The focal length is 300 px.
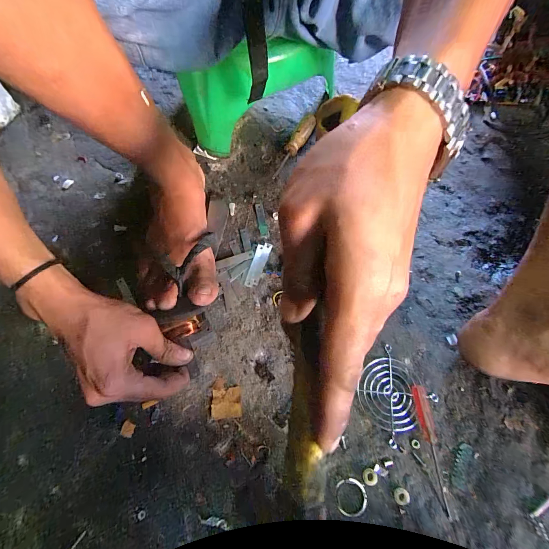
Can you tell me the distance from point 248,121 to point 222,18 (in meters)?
0.22

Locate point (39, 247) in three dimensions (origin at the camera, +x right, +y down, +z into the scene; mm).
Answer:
(-201, -23, 253)

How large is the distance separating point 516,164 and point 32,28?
520 mm

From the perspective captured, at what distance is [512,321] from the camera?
29.9cm

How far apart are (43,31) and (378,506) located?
0.45 metres

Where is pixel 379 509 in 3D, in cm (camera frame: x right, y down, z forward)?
(10.2, 22.9, 28.9)

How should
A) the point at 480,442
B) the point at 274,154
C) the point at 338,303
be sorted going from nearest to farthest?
1. the point at 338,303
2. the point at 480,442
3. the point at 274,154

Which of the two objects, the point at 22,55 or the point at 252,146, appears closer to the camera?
the point at 22,55

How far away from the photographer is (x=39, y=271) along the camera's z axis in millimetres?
245

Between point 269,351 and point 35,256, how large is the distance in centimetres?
24.8

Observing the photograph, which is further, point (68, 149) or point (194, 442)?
point (68, 149)

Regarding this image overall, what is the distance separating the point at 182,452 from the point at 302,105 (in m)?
0.59

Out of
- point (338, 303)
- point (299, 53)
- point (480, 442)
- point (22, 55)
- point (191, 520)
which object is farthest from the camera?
point (299, 53)

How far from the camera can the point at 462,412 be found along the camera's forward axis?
32.5 centimetres

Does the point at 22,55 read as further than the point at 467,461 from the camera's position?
No

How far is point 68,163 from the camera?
50.9cm

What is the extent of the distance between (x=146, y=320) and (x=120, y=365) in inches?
1.81

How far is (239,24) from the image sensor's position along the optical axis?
1.071 feet

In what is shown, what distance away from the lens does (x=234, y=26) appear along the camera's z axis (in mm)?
328

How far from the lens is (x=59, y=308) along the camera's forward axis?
0.820 ft

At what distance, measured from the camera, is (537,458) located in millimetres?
308

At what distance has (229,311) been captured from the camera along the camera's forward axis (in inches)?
15.05

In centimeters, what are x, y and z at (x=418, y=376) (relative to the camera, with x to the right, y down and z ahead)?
(16.7, 11.8, 34.4)
